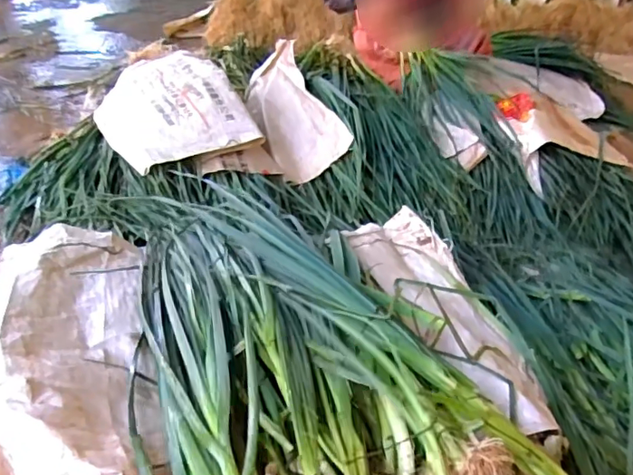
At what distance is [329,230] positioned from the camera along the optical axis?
39.67 inches

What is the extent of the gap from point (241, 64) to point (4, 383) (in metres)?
1.859

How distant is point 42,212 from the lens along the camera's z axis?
4.178 feet

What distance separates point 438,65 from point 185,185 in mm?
1021

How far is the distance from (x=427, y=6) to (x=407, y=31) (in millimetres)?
108

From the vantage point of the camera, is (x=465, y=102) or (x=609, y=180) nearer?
(x=609, y=180)

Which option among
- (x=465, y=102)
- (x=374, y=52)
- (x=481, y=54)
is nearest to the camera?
(x=465, y=102)

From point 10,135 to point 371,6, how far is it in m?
1.357

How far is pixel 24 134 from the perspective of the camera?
187.2 cm

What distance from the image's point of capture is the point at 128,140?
124.4 cm

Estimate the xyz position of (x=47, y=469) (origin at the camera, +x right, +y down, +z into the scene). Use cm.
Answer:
(-24.1, 20.8, 49.0)

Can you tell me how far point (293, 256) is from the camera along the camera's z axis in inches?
31.89

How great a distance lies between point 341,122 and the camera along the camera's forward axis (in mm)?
1393

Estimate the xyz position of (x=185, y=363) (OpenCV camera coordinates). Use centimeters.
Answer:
(-15.2, 14.5, 63.0)

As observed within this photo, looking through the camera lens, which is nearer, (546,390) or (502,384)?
(502,384)

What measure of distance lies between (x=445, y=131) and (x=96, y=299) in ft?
3.673

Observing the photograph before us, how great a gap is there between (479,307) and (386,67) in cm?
144.0

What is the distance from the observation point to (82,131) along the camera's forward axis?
1.560 m

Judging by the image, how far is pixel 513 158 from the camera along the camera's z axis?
5.087 feet

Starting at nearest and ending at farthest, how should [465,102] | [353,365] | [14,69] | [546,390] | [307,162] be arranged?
[353,365]
[546,390]
[307,162]
[465,102]
[14,69]

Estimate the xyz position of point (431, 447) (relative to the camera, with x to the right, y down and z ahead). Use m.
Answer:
(0.104, 0.190, 0.494)

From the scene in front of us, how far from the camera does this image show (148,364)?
659 millimetres

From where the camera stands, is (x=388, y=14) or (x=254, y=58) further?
(x=254, y=58)
